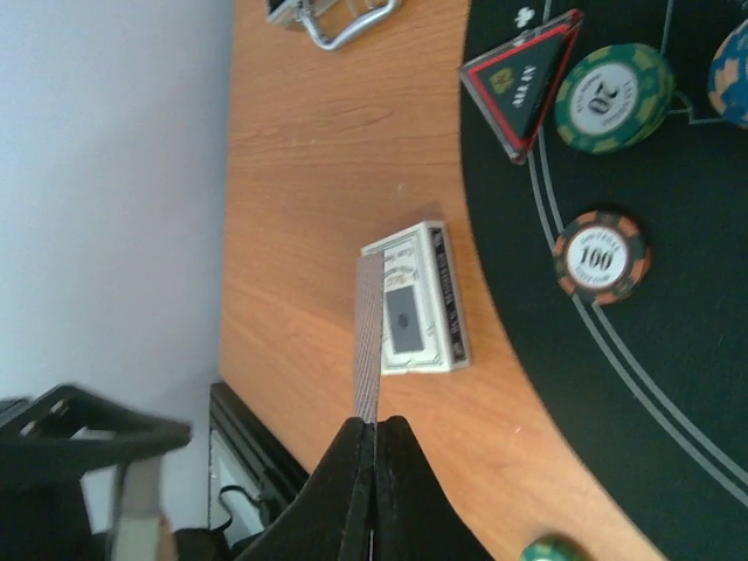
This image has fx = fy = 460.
Q1. Looking at the picture, what's the actual width of the chip near (601, 251)? No need to be exact. Write numbers in words.
A1. Four centimetres

